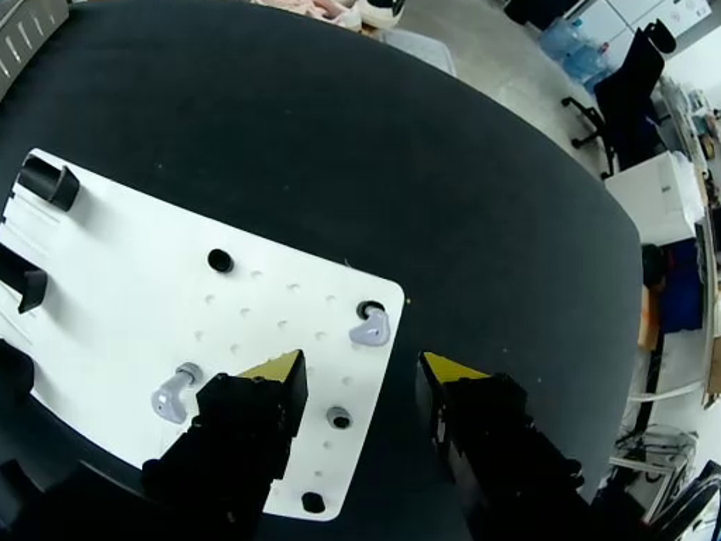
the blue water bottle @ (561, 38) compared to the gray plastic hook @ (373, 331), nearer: The gray plastic hook
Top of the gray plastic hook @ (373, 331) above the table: 0.040 m
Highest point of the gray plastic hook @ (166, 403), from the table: 0.040 m
